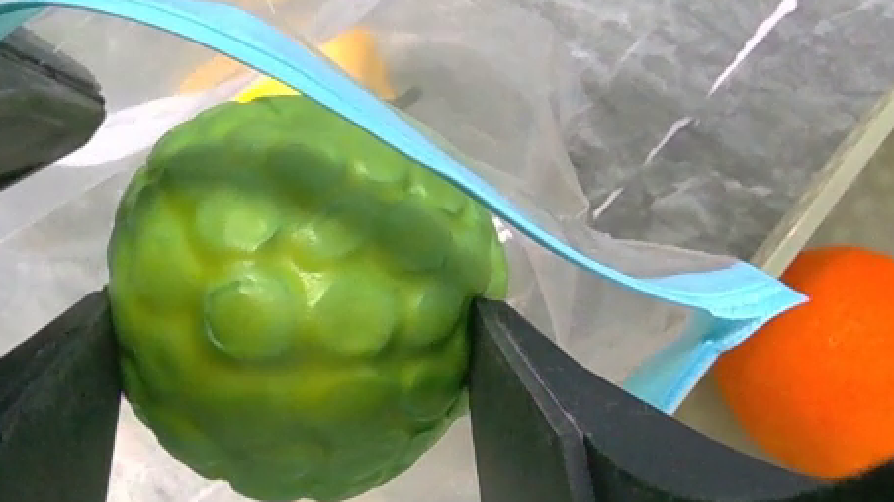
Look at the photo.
Does the orange ball lie closer to the camera than the food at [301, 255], or farther from it? -> farther
Which way must the food move to reach the orange ball, left or right? -> right
Is the food too wide for a parallel gripper with a 4.7 in stroke? -> No.
Up or down in the image: which way must the orange ball move to reach the food? -> up
